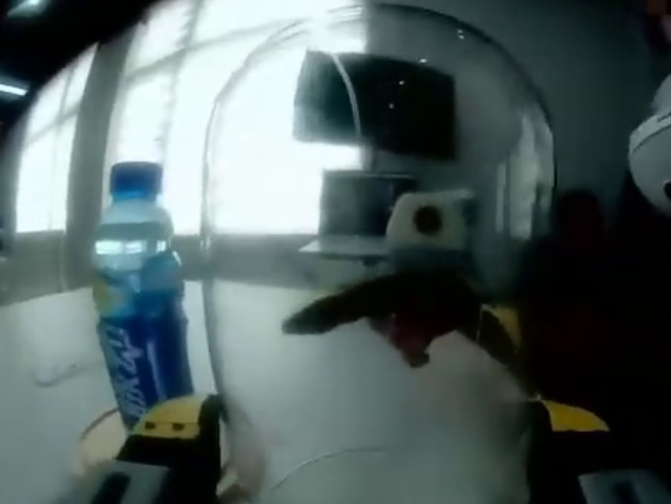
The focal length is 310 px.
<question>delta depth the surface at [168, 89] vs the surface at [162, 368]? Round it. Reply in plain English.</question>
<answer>Depth difference is 1.5 meters.</answer>
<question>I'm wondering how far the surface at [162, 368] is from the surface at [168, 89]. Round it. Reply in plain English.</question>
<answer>Close to 2.1 meters.</answer>
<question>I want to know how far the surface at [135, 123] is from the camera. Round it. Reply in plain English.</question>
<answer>It's 1.7 meters away.</answer>
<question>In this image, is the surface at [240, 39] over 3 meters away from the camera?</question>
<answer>Nope.</answer>
